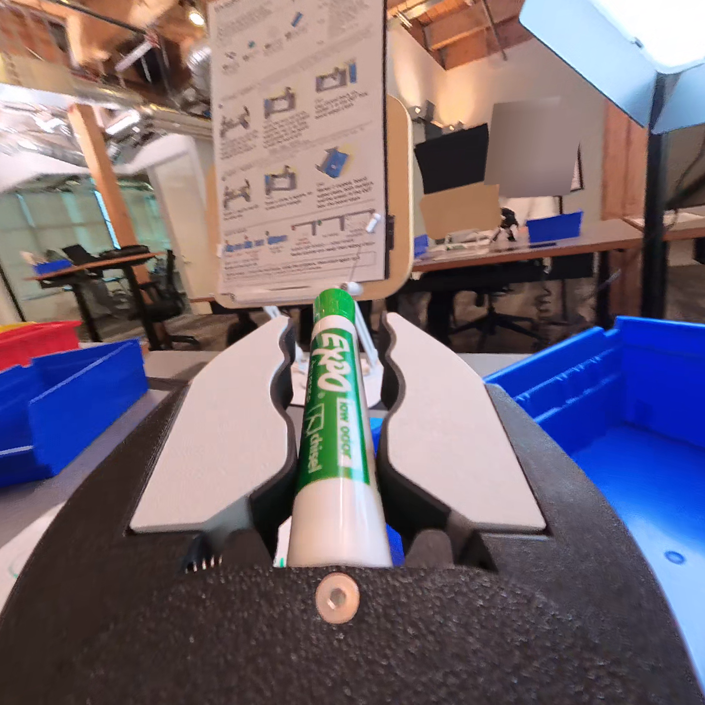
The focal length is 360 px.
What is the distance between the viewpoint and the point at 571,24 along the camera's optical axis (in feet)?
1.250

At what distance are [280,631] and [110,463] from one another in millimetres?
48

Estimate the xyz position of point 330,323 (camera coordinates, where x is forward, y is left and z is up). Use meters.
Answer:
(0.125, 0.008, 0.010)

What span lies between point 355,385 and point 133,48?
523.2cm

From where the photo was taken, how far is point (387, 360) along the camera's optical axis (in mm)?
103

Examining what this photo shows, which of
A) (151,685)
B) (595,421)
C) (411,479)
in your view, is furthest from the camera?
(595,421)

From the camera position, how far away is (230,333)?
2.763 meters

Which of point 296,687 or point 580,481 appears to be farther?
point 580,481

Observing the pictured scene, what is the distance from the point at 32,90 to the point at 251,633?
4.726 metres

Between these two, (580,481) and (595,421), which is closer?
(580,481)

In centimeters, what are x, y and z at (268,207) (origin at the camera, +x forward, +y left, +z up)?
(50.3, 12.1, 20.7)

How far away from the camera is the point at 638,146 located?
6.468 ft

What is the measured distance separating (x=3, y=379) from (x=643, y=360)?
0.890m

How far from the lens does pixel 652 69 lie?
0.448 metres

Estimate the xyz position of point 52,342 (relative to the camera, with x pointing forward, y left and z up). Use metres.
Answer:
(0.851, 0.729, 0.028)

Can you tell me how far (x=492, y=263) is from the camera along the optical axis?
1525 mm

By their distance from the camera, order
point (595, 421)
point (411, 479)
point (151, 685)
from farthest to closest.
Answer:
point (595, 421) > point (411, 479) > point (151, 685)

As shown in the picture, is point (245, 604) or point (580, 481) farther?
point (580, 481)

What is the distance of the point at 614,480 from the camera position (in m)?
0.299

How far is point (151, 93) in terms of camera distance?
13.748 feet

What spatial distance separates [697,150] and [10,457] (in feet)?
13.397

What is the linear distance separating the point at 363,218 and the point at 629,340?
0.296 meters

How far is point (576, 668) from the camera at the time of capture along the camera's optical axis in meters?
0.046
